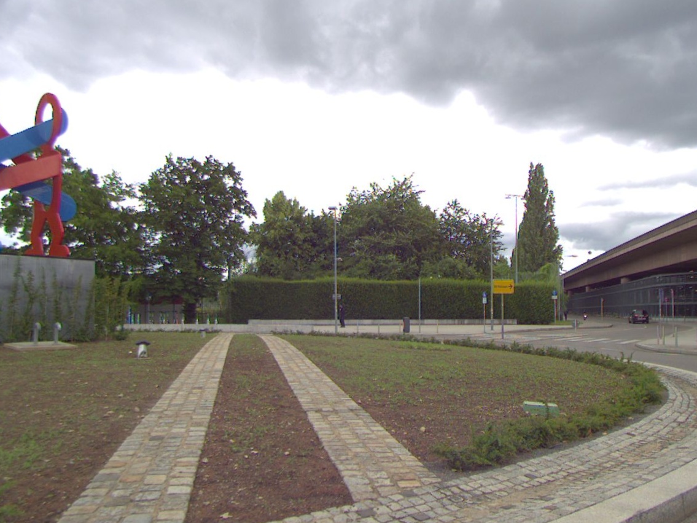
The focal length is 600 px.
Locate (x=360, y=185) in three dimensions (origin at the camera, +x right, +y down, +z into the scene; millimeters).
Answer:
(1337, -7896, 66468)

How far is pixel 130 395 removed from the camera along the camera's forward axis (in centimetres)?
812

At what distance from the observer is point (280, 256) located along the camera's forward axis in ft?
215

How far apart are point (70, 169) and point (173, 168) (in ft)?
29.1

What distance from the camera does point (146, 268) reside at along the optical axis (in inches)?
2025

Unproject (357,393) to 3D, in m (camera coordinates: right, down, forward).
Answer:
(0.13, 1.80, 8.50)

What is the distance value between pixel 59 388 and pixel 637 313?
7774cm

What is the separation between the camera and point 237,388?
898cm

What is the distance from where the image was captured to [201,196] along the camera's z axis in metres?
59.6

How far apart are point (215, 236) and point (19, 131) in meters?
34.3

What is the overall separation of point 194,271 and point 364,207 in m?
19.1

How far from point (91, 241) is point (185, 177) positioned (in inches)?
366

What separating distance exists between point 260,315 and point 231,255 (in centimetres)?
559

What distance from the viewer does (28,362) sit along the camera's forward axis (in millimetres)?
11010

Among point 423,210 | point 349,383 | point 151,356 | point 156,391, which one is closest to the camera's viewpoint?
point 156,391

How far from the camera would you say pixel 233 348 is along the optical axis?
15.2 m

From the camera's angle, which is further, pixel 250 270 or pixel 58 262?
pixel 250 270

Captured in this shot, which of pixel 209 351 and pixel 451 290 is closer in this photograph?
pixel 209 351

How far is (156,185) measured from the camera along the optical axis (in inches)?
2007

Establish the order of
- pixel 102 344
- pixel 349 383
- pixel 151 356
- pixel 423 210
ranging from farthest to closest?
pixel 423 210 > pixel 102 344 > pixel 151 356 > pixel 349 383

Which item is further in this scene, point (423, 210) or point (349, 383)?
point (423, 210)

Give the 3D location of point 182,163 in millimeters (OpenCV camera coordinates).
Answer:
(-14023, -7950, 51632)

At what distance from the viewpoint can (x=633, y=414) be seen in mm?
7519
